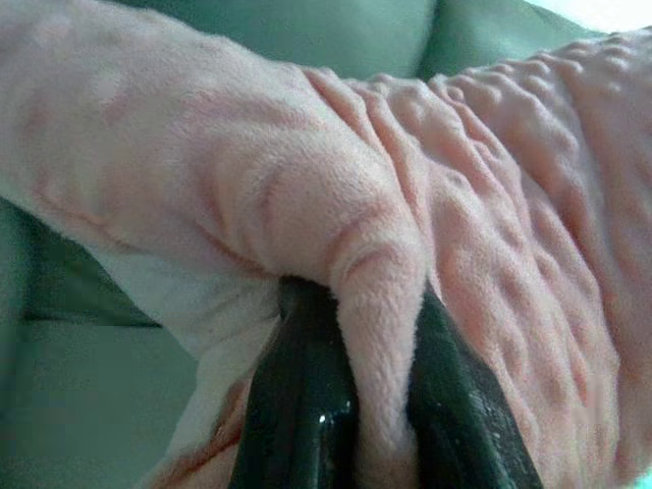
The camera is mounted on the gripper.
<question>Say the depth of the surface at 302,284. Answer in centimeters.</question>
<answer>7.3</answer>
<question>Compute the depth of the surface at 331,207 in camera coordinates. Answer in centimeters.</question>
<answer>6.5</answer>
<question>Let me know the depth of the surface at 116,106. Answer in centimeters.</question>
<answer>8.5</answer>
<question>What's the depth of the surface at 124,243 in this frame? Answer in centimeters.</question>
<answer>10.0</answer>
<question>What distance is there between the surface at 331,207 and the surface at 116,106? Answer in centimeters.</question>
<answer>5.5</answer>
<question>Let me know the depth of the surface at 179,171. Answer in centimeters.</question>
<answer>7.9</answer>
